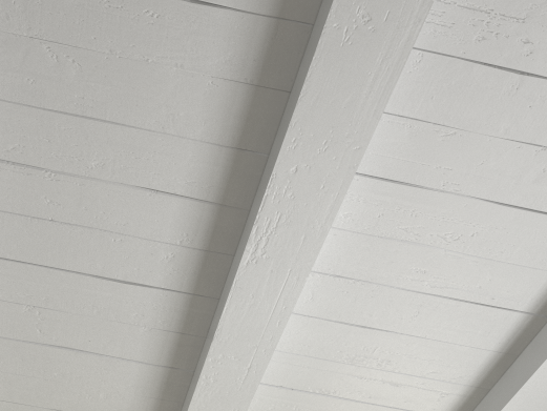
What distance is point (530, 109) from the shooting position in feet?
6.41

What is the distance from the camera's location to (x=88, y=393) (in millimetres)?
2856

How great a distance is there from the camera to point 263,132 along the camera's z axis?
80.0 inches

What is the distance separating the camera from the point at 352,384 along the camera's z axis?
274cm

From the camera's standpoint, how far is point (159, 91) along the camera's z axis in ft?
6.42

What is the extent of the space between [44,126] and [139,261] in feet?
1.58

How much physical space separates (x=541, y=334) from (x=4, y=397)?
5.40 ft

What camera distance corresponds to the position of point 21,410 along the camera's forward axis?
2.96m

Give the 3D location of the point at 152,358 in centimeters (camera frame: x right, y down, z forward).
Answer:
(-36, 45, 270)

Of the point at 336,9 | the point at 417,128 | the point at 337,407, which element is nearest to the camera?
the point at 336,9

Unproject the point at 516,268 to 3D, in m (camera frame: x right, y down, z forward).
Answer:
(0.60, 0.16, 2.32)

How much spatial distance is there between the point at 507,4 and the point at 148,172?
2.81 feet

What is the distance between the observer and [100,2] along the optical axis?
70.9 inches

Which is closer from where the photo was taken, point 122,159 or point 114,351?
point 122,159

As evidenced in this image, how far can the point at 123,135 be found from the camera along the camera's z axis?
205cm

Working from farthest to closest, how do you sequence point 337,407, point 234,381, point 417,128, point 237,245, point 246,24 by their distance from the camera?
point 337,407 > point 234,381 > point 237,245 > point 417,128 > point 246,24

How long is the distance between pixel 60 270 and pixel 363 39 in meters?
1.10

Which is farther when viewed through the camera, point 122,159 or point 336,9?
point 122,159

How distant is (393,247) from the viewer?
2286 mm

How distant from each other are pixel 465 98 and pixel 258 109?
1.40ft

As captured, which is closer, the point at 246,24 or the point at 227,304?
the point at 246,24

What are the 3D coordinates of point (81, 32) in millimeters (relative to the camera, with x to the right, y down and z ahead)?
(-382, -344, 1852)

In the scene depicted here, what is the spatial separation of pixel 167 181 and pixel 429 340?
0.90 meters
